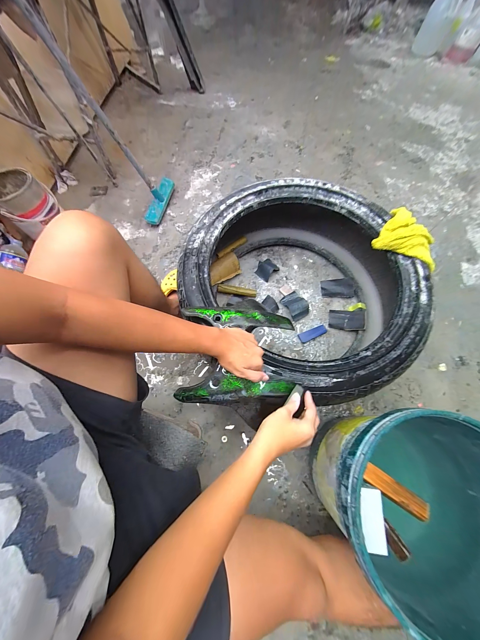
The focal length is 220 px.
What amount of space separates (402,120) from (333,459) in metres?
1.806

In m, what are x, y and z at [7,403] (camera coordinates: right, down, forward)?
(-0.189, 0.068, 0.178)

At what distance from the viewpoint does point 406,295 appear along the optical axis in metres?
0.555

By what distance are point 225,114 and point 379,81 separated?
1212 mm

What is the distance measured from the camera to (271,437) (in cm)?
34.1

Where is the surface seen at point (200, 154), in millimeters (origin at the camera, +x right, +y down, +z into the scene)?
(-199, -843, 1116)

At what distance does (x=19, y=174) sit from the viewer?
0.765 meters

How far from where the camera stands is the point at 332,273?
851 millimetres

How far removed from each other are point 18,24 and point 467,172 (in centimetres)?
186.9

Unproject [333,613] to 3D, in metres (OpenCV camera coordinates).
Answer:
(0.163, 0.510, 0.381)

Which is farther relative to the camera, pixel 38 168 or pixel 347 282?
pixel 38 168

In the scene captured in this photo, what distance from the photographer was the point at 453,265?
2.895 ft

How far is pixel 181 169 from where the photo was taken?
1098 mm

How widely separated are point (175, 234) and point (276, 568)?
1.003m

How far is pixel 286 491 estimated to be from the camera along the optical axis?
59.5 cm

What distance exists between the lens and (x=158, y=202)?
0.924 metres

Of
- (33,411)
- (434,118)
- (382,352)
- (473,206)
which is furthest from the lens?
(434,118)

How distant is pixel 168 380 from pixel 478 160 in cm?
183.9

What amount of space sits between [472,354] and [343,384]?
64.0cm

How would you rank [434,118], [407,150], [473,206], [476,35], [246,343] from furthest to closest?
[476,35], [434,118], [407,150], [473,206], [246,343]

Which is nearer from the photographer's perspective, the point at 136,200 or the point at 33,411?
the point at 33,411

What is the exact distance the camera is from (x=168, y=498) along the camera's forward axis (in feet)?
1.092

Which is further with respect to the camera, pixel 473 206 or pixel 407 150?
pixel 407 150
